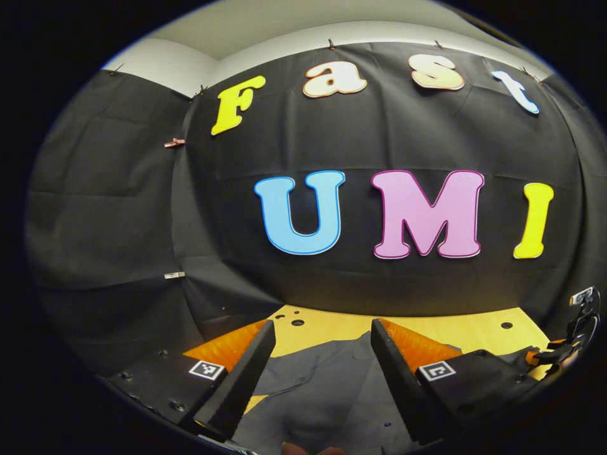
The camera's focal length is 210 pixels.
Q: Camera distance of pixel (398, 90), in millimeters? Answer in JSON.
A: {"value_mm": 476}
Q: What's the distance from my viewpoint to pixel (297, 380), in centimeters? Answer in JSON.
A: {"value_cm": 39.8}
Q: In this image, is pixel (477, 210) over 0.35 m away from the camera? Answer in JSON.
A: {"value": true}
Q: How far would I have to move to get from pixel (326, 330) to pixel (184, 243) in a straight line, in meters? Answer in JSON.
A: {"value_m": 0.763}
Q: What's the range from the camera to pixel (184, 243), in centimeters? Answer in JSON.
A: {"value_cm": 84.8}
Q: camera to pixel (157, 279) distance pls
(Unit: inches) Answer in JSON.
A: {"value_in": 28.7}
